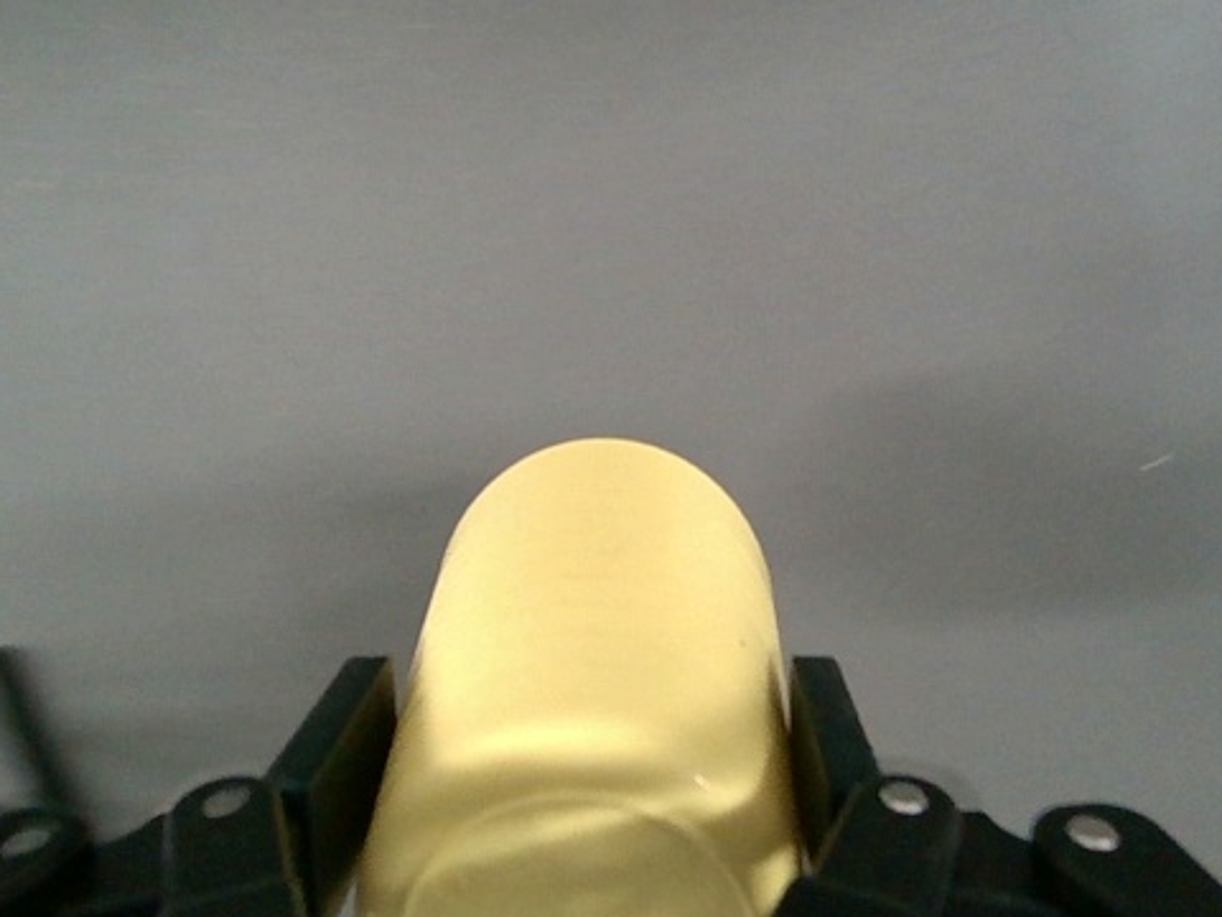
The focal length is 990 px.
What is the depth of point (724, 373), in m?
0.32
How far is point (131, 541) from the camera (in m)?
0.34
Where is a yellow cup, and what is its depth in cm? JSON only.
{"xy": [586, 808], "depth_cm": 11.2}
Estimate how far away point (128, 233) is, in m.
0.32
